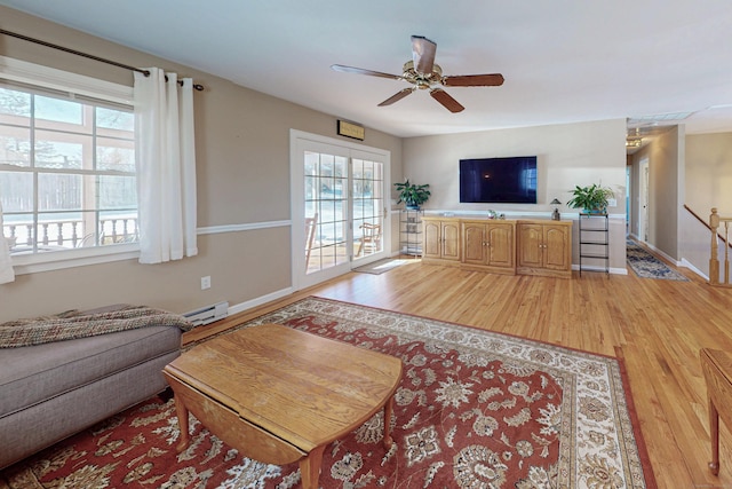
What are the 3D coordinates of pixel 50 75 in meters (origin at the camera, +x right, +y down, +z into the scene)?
(-2.13, -1.15, 2.36)

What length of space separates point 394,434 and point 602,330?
95.6 inches

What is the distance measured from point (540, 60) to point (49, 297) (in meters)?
4.21

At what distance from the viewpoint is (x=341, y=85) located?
3660 millimetres

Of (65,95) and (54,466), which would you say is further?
(65,95)

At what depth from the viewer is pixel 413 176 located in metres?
7.00

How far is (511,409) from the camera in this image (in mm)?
2033

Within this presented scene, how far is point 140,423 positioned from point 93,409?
0.26 metres

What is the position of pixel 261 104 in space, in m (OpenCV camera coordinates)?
(-1.18, -1.58, 3.94)

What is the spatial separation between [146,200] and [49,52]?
1120mm

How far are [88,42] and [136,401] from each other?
2.55m

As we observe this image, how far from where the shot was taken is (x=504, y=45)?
2688 mm

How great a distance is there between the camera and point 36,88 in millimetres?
2330

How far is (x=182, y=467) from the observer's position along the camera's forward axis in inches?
64.0

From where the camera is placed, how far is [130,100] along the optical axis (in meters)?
2.77

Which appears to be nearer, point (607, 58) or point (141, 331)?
point (141, 331)

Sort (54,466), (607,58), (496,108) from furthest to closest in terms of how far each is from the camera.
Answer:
(496,108) > (607,58) > (54,466)

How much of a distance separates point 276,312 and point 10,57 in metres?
2.77

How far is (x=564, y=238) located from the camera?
5199 millimetres

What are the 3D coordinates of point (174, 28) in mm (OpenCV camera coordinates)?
(-1354, -1528, 2465)

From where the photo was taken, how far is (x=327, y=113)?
4.94 meters

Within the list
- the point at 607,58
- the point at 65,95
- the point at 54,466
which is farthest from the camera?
the point at 607,58

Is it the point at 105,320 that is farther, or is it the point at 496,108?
the point at 496,108
